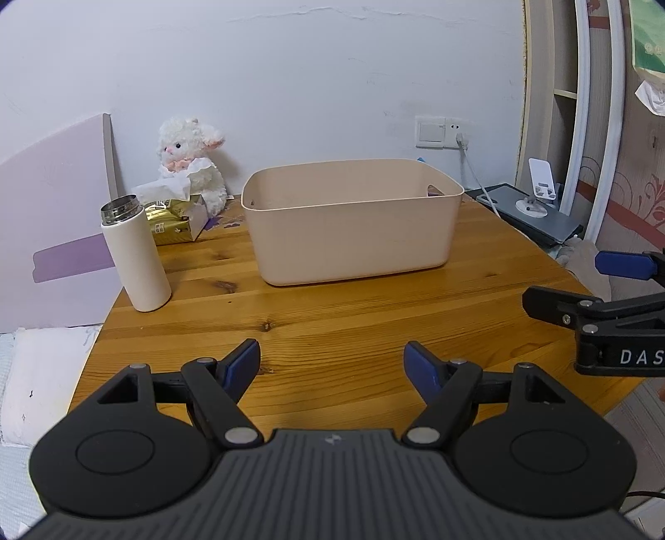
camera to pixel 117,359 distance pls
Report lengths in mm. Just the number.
301
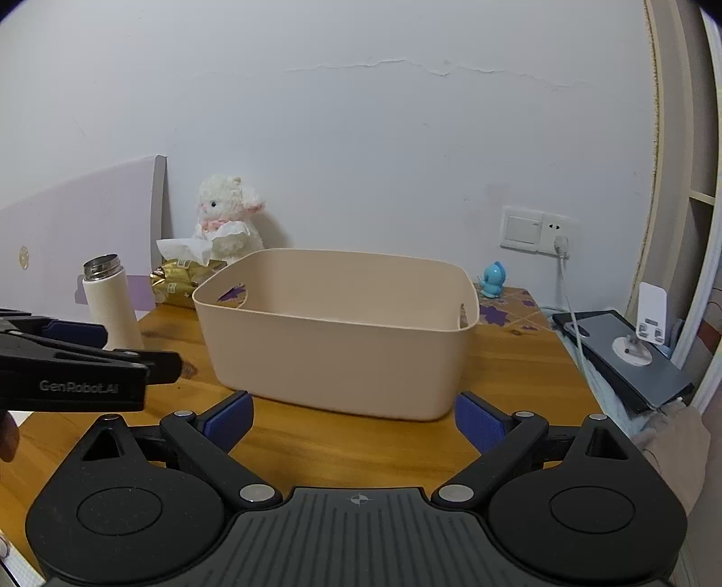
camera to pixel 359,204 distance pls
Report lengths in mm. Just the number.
671
